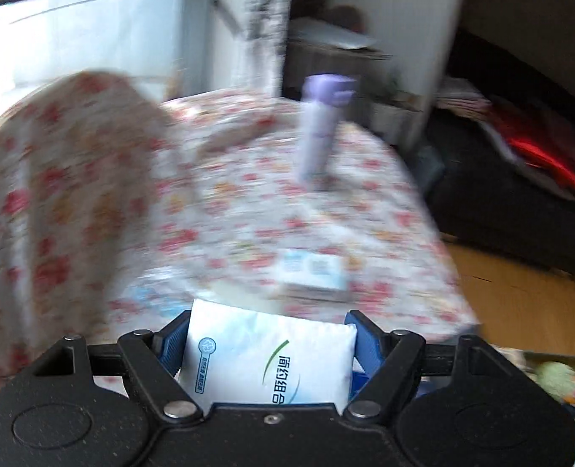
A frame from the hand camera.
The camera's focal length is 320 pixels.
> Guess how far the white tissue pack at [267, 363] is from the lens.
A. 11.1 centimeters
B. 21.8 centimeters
A
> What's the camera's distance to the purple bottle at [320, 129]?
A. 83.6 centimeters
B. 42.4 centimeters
B
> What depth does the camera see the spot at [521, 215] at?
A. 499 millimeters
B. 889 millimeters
B
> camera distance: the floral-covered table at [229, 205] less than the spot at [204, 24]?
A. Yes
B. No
A
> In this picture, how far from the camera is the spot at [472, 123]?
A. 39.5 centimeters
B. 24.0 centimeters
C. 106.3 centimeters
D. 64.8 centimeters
C
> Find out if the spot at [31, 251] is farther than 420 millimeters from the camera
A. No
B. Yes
A
